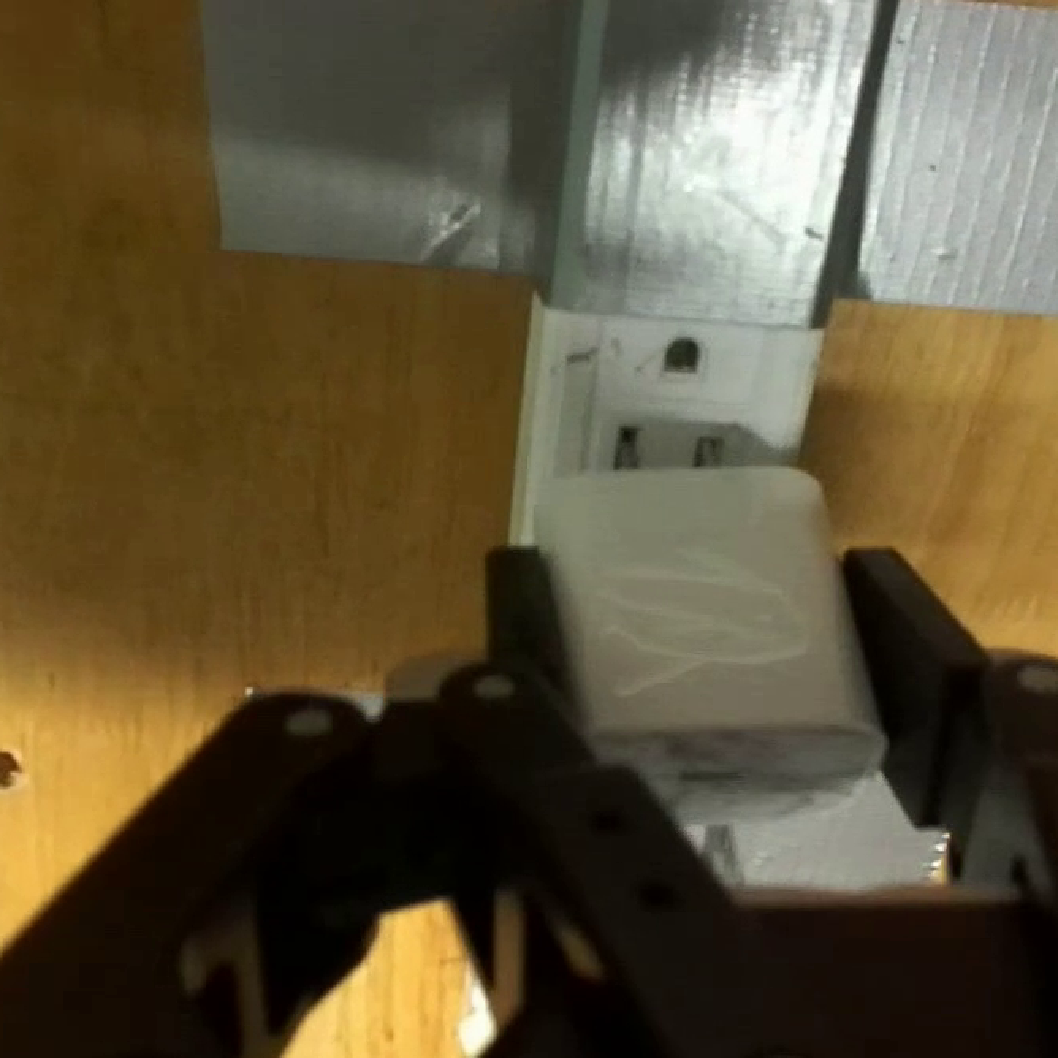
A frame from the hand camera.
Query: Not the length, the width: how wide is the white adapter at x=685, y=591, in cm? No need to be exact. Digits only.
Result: 4
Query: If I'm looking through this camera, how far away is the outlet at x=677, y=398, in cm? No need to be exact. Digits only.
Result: 18
